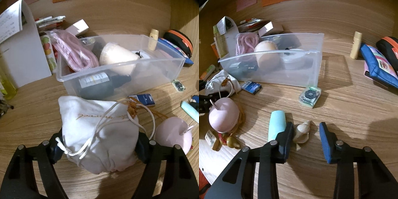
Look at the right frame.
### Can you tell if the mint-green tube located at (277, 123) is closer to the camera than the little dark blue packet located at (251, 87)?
Yes

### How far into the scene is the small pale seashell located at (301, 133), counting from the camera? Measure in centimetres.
Around 11.1 centimetres

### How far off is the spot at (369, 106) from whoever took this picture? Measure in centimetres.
Around 14.3 centimetres

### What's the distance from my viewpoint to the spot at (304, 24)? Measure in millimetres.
Around 276 millimetres

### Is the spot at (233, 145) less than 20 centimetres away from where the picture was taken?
Yes

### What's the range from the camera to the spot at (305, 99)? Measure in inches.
Around 5.9 inches

